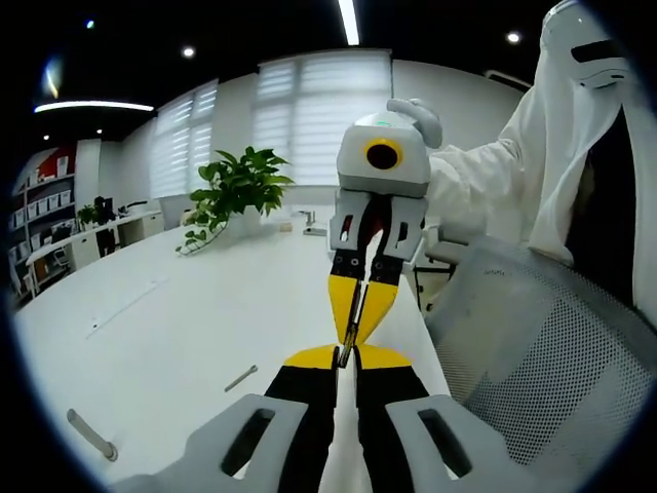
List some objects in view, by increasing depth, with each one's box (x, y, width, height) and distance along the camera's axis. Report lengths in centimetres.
1. green potted plant: [177, 146, 117, 109]; 69.7 cm
2. white window blind: [254, 50, 137, 135]; 205.3 cm
3. white window blind: [149, 81, 68, 117]; 224.0 cm

